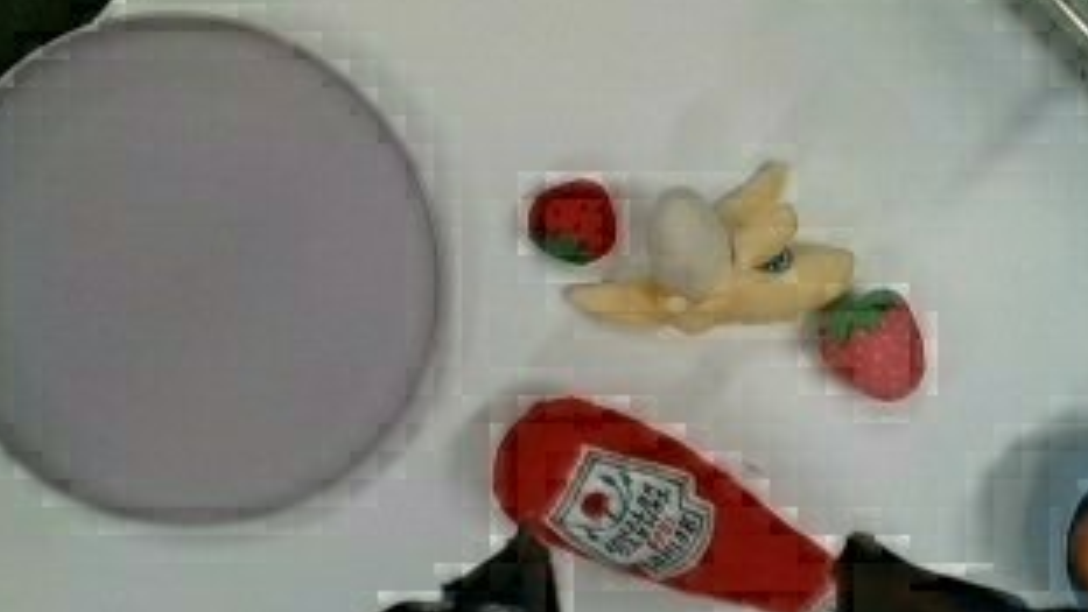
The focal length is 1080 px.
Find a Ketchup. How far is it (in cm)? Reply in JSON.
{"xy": [662, 515], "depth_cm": 51.3}
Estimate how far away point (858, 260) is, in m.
0.55
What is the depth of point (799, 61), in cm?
55.5
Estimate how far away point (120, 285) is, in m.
0.53
